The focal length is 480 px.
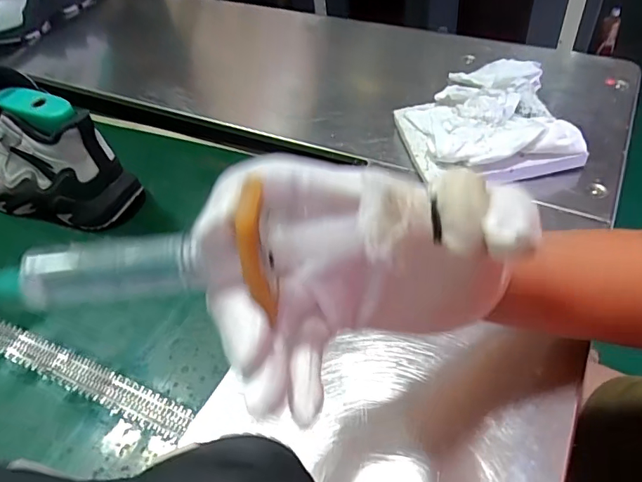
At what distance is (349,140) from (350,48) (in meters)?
0.351

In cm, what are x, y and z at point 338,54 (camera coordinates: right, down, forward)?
(3.2, -31.9, 82.0)

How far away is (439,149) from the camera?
451mm

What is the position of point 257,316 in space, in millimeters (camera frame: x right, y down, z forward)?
(-20, 24, 155)

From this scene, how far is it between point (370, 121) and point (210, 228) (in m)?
0.439

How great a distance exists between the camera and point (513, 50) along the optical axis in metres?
0.622

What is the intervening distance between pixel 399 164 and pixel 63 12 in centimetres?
69.1

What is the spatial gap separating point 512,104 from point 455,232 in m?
0.415

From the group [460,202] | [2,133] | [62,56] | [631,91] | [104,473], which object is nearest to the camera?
[460,202]

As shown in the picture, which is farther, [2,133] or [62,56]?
[62,56]

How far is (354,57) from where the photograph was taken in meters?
0.828

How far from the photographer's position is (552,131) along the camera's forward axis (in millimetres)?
451

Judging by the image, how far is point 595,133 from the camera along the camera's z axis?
19.43 inches

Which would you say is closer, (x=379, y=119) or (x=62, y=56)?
(x=379, y=119)

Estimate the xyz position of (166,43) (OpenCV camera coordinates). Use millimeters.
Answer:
(-339, -435, 1071)

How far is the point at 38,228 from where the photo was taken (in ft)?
1.779

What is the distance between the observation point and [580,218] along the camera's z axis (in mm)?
424

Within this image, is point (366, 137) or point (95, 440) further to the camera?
point (366, 137)

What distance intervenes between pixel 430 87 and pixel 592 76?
0.317 metres

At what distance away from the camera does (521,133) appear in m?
0.446

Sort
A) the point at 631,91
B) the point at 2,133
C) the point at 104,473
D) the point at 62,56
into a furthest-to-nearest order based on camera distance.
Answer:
the point at 62,56 > the point at 631,91 > the point at 2,133 > the point at 104,473

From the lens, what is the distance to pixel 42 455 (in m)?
0.374

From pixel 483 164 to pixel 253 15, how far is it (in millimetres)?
533
